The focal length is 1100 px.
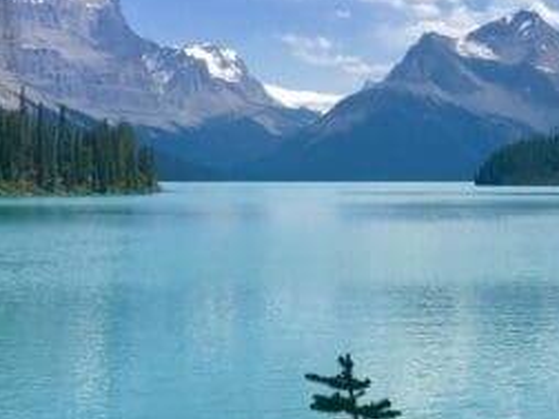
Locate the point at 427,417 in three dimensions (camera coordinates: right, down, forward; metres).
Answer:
(6.34, 8.94, 46.82)

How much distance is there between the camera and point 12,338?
234 ft

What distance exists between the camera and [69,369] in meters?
61.3

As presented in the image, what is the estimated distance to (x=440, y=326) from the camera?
71841 mm

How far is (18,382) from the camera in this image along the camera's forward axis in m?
57.7

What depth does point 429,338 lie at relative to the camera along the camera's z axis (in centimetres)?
6750

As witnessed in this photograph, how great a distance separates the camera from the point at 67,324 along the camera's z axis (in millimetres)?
76294

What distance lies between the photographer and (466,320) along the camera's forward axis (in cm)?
7482

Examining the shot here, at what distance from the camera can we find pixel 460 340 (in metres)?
66.7

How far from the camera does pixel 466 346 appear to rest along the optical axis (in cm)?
6423
